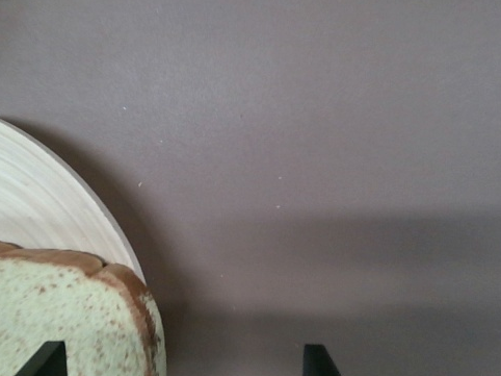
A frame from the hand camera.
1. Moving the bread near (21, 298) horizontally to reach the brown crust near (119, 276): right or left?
right
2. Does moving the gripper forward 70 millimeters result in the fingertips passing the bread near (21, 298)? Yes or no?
yes
